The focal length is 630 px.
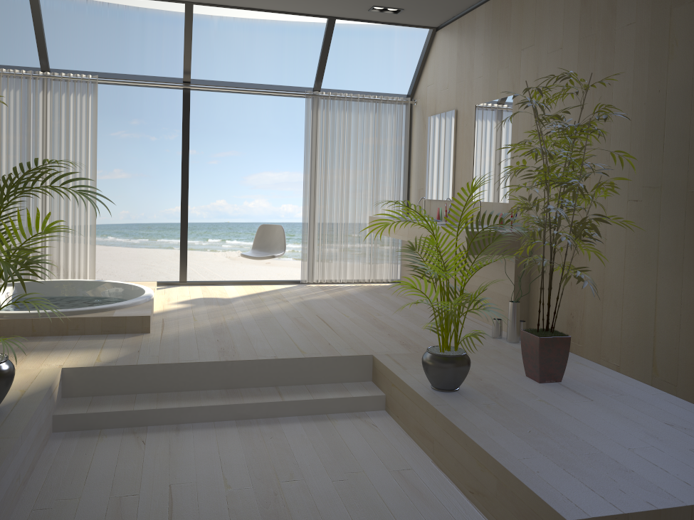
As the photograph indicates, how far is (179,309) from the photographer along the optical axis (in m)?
5.38

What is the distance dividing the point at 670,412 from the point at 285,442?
6.29ft

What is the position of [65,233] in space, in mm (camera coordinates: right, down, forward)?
(-2765, -260, 6191)

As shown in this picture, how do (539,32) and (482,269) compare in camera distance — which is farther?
(482,269)

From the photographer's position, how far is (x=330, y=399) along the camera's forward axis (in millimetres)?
3740

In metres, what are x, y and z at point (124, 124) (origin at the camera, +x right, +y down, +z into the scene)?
(-5.61, -3.43, 15.73)

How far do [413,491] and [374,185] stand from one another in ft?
14.9

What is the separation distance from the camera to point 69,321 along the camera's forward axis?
4328 millimetres

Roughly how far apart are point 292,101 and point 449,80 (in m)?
11.1

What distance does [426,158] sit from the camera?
6.69 meters

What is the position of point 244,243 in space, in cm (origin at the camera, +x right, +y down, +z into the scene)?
(-276, -44, 1694)

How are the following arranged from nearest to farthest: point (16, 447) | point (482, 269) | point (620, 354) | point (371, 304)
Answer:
point (16, 447) < point (620, 354) < point (482, 269) < point (371, 304)

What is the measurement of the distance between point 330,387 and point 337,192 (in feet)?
10.8

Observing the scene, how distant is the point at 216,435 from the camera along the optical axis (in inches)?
133

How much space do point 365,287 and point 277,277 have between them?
1046 centimetres

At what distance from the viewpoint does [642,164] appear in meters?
3.60

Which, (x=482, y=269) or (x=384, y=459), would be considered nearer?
(x=384, y=459)

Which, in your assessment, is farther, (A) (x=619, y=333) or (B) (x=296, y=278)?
(B) (x=296, y=278)

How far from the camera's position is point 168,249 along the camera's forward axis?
16490mm

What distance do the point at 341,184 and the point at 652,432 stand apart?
4526 mm

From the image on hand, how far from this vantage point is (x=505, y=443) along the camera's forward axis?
270 cm

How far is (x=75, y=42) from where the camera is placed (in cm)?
1495

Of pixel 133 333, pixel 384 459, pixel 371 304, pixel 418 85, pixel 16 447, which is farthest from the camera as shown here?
pixel 418 85
